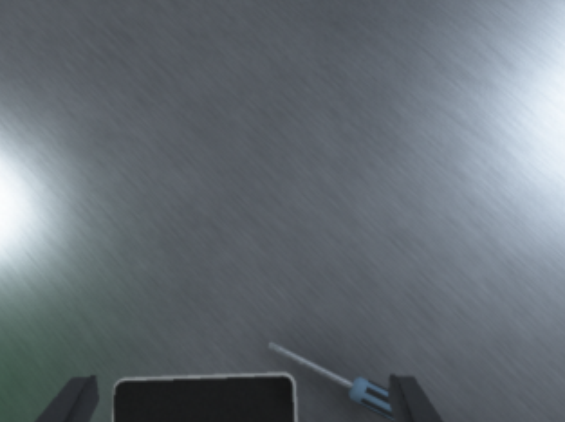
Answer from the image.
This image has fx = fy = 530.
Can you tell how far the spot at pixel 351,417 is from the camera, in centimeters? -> approximately 43.6cm
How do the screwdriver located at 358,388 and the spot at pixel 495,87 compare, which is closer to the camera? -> the screwdriver located at 358,388
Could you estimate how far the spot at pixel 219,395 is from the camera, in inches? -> approximately 17.3in
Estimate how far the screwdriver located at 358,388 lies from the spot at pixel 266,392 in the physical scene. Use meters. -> approximately 0.076m
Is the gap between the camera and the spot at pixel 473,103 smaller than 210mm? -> no
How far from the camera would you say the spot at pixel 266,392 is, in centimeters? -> approximately 43.8cm
